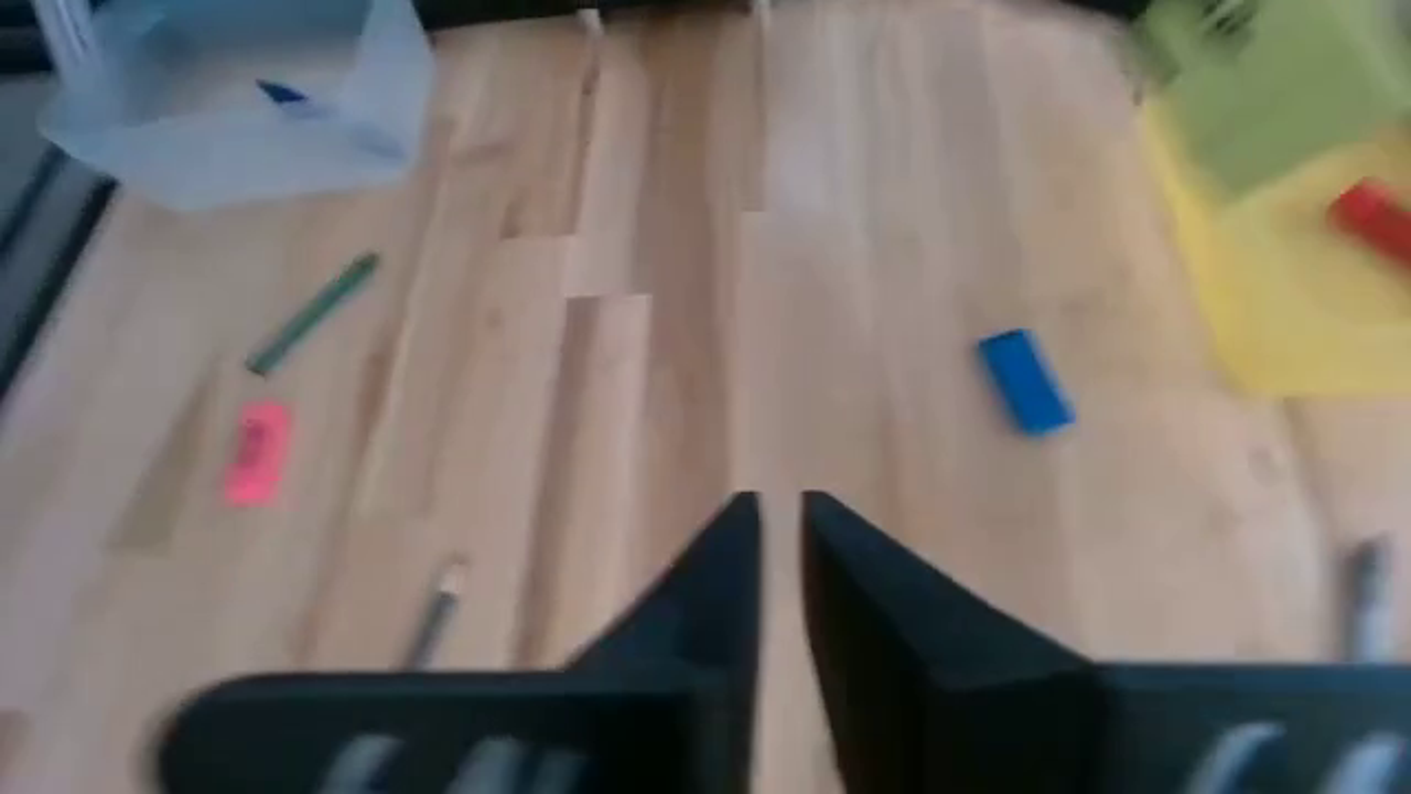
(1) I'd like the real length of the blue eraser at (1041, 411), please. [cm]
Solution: roughly 4.9cm
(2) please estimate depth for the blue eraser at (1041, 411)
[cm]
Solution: roughly 29.9cm
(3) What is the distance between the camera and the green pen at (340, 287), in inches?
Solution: roughly 15.4in
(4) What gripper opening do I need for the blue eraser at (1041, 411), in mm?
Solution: roughly 22mm
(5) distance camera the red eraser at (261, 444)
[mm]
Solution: roughly 354mm
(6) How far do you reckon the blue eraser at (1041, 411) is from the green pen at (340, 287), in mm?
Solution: roughly 362mm
